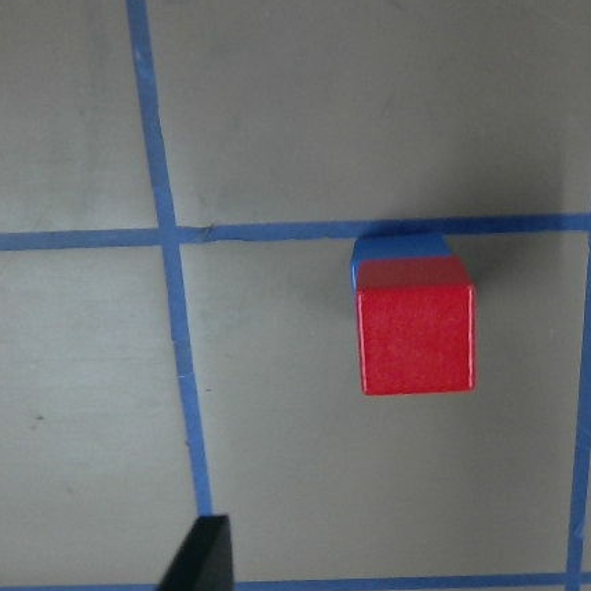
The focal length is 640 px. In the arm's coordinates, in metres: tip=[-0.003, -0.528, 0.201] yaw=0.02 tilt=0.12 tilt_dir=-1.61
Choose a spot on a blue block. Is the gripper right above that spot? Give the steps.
Blue block: at (422, 245)
Going straight down, the gripper lands at: (404, 370)
Offset right in the image ≈ 0.012 m
Offset up in the image ≈ 0.043 m
Image right, in the arm's axes = (cos(yaw), sin(yaw)) = (cos(0.02), sin(0.02)) = (1.000, 0.020)
Image up, in the arm's axes = (-sin(yaw), cos(yaw)) = (-0.020, 1.000)
Move = offset right × image right + offset up × image up = 0.012 × (1.000, 0.020) + 0.043 × (-0.020, 1.000) = (0.011, 0.043) m
New position = tip + move = (-0.003, -0.528) + (0.011, 0.043) = (0.008, -0.485) m
Length of the move = √(0.011² + 0.043²) = 0.044 m
Lined up (within 0.02 m)? 0.044 ≥ 0.02, so no
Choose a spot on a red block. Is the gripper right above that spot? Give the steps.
Red block: at (416, 302)
Going straight down, the gripper lands at: (404, 370)
Offset right in the image ≈ 0.006 m
Offset up in the image ≈ 0.030 m
Image right, in the arm's axes = (cos(yaw), sin(yaw)) = (cos(0.02), sin(0.02)) = (1.000, 0.020)
Image up, in the arm's axes = (-sin(yaw), cos(yaw)) = (-0.020, 1.000)
Move = offset right × image right + offset up × image up = 0.006 × (1.000, 0.020) + 0.030 × (-0.020, 1.000) = (0.005, 0.030) m
New position = tip + move = (-0.003, -0.528) + (0.005, 0.030) = (0.002, -0.498) m
Length of the move = √(0.005² + 0.030²) = 0.030 m
Lined up (within 0.02 m)? 0.030 ≥ 0.02, so no
